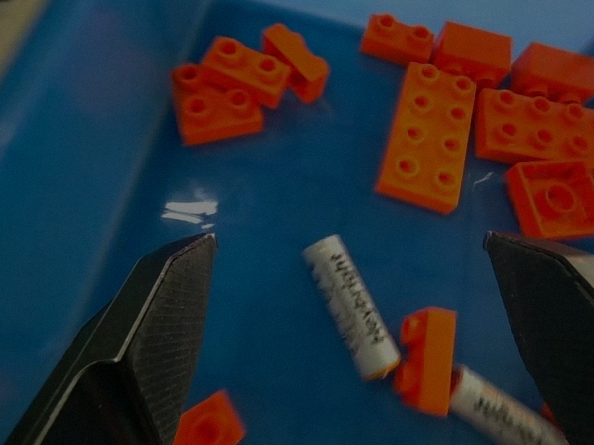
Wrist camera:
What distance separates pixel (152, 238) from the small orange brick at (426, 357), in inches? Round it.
Estimated: 4 inches.

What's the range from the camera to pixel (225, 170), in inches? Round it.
I'd estimate 6 inches.

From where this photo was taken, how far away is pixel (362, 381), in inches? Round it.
5 inches or so.

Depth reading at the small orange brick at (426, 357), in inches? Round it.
That's 5 inches.

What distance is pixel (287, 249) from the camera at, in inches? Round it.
Depth: 6 inches.

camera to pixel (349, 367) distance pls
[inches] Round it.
5 inches, roughly.

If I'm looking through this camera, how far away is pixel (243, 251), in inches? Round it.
The camera is 5 inches from pixel (243, 251).

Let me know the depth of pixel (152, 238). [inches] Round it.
About 5 inches from the camera.

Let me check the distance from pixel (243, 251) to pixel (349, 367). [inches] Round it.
It comes to 2 inches.

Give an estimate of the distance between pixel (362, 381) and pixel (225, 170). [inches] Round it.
Around 4 inches, point to point.

